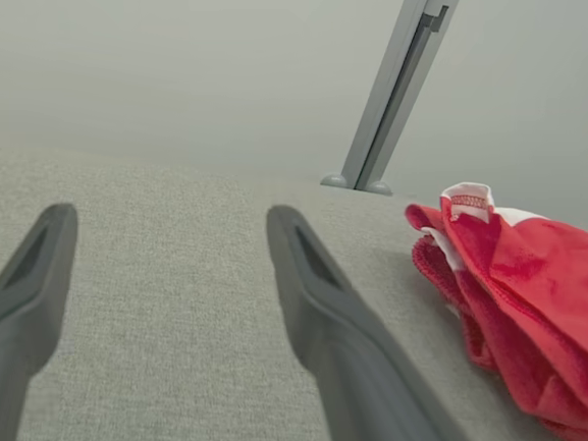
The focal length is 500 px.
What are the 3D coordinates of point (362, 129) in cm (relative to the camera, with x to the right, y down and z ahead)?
(9.7, -13.4, 76.3)

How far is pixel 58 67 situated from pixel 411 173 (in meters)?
0.55

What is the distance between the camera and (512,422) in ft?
0.91

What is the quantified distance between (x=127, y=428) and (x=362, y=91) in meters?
0.61

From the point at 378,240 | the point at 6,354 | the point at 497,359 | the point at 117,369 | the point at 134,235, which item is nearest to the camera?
the point at 6,354

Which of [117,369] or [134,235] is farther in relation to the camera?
[134,235]

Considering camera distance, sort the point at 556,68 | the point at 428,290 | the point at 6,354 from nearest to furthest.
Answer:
the point at 6,354, the point at 428,290, the point at 556,68

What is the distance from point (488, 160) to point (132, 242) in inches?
25.74

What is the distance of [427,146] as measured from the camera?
0.80 metres

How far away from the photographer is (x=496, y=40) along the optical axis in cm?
72.4

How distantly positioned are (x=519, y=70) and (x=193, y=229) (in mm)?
594

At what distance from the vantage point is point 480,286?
0.29 m

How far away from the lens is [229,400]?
236 millimetres

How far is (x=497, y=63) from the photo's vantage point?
0.74 metres

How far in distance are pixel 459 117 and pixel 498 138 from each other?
0.07 meters

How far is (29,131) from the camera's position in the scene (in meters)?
0.68

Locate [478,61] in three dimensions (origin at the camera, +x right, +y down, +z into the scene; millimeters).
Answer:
(248, -220, 737)

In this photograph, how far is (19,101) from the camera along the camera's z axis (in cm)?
65.3

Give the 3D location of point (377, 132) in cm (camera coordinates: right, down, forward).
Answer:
(12.1, -13.2, 78.0)

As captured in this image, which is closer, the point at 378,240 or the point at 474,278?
the point at 474,278

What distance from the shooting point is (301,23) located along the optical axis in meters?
0.66

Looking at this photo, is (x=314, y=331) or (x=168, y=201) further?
(x=168, y=201)

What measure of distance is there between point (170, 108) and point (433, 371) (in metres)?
0.53
